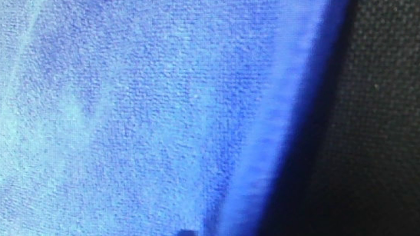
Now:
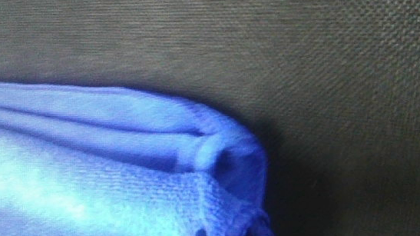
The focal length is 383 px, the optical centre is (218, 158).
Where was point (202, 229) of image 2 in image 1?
moved
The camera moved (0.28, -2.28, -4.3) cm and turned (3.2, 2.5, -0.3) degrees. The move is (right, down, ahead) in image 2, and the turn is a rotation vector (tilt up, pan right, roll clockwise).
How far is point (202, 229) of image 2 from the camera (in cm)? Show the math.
In image 1: it moved, so can't triangulate
Estimated depth ≈ 11.5 cm
